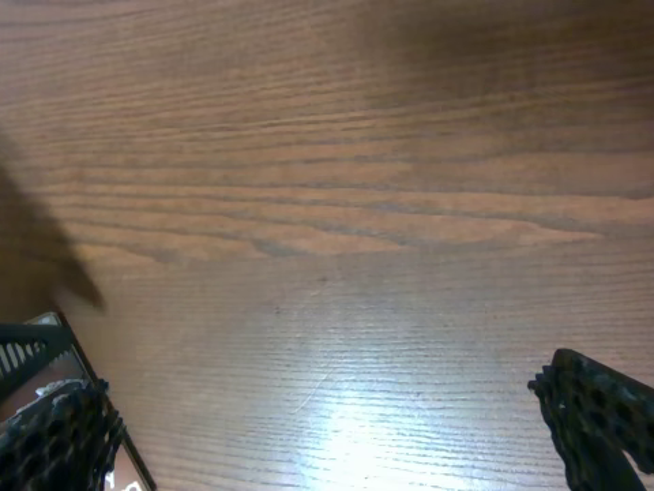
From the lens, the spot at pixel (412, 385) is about 277 mm away.
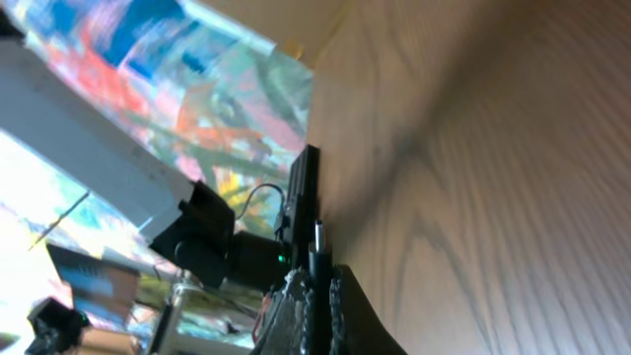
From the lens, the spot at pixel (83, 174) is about 266 mm away.
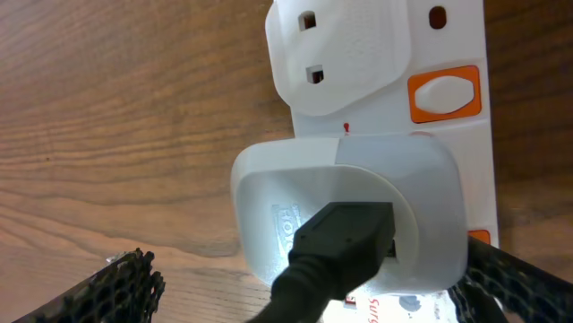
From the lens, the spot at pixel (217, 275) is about 183 mm away.
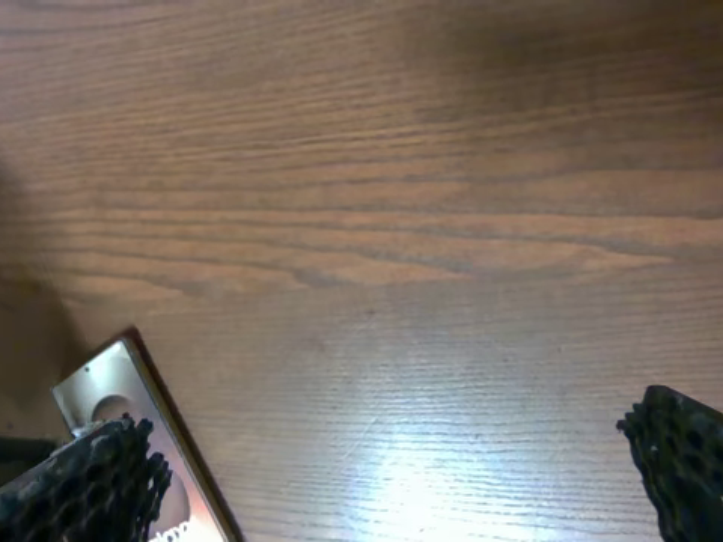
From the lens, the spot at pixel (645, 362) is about 250 mm away.
